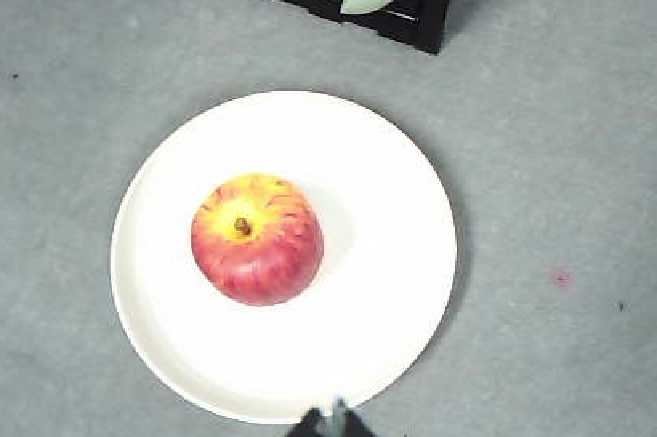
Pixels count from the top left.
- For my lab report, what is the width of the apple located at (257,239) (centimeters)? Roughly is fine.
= 7
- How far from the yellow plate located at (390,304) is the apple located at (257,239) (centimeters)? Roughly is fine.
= 10
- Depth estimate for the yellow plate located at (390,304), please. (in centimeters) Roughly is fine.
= 43
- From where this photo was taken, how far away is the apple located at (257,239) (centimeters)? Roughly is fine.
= 38
